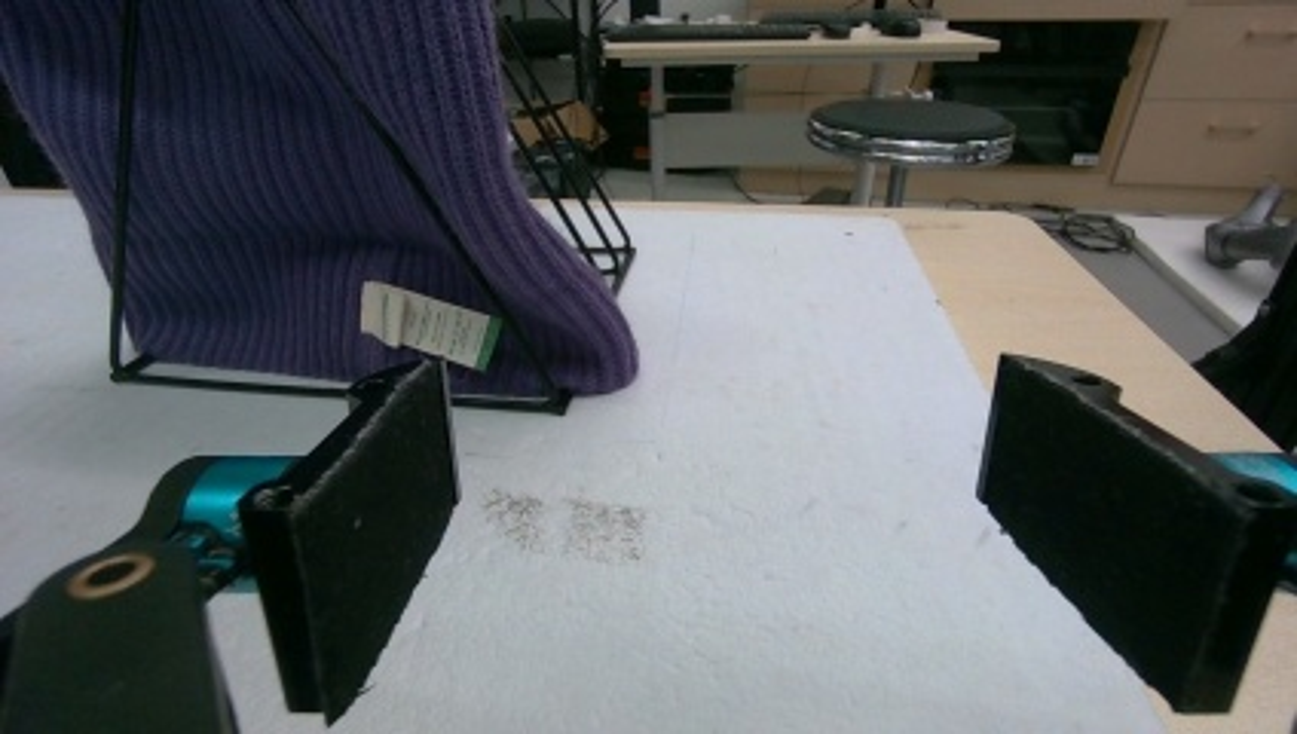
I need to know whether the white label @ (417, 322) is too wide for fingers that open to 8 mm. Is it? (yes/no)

yes

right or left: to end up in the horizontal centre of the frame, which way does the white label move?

right

